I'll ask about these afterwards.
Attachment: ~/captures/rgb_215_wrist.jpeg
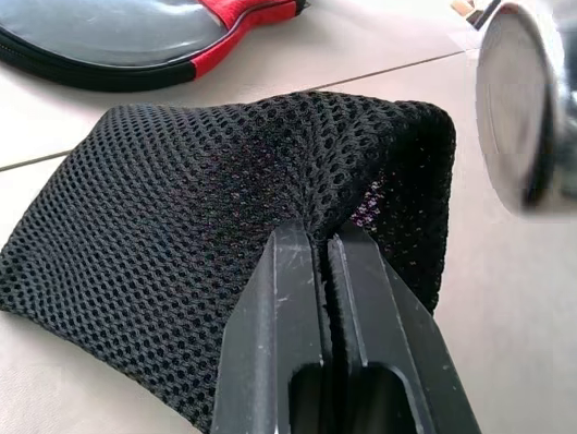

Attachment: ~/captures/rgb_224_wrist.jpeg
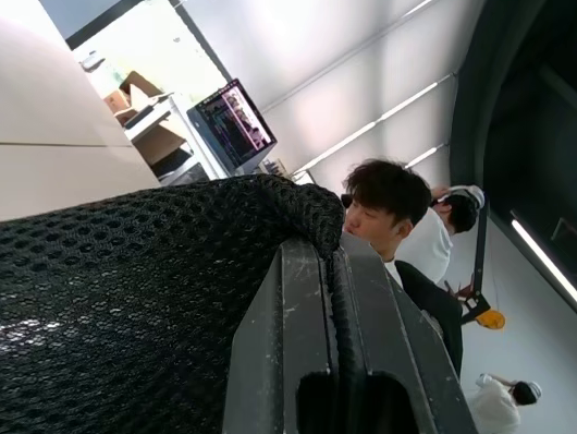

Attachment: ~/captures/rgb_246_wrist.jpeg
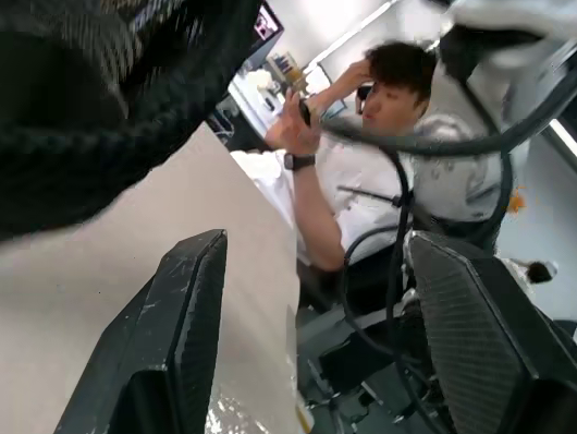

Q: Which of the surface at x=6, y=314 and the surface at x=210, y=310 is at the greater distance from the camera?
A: surface at x=6, y=314
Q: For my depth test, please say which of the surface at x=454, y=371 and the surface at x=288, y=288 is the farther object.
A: surface at x=288, y=288
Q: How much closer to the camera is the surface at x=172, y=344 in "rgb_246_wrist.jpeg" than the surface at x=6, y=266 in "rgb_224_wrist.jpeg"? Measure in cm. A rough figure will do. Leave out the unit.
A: 5
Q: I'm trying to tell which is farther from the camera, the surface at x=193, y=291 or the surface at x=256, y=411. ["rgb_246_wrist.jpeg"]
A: surface at x=256, y=411
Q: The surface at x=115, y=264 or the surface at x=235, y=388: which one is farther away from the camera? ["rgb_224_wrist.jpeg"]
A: surface at x=115, y=264
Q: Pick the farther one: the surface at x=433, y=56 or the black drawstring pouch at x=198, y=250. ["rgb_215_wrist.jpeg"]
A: surface at x=433, y=56
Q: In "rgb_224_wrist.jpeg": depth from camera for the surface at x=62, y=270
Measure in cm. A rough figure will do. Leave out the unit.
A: 11
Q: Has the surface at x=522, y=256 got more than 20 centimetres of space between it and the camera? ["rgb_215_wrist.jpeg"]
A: yes
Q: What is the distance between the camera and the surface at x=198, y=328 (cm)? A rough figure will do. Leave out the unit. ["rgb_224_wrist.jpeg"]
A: 10
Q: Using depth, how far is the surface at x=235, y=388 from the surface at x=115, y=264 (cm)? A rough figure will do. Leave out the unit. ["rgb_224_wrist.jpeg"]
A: 6
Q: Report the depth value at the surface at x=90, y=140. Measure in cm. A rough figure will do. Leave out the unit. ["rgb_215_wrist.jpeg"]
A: 16
